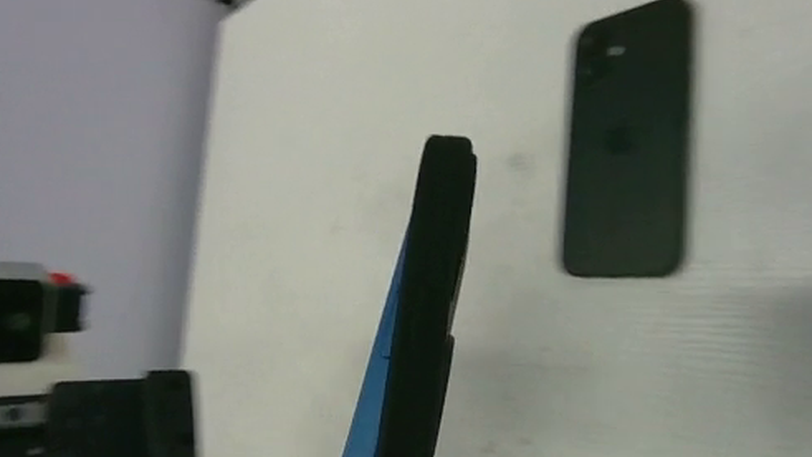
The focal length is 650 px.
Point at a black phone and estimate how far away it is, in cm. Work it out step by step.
Pixel: (630, 111)
Opposite edges: (623, 275), (632, 9)
Apparent span = √((632 − 623)² + (275 − 9)²) = 266 px
Physical span ≈ 12.7 cm
Depth = focal length × physical span / apparent span = 650 × 12.7 / 266 = 31.0 cm
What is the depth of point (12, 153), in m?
0.664
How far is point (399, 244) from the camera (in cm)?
44.9
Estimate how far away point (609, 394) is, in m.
0.332
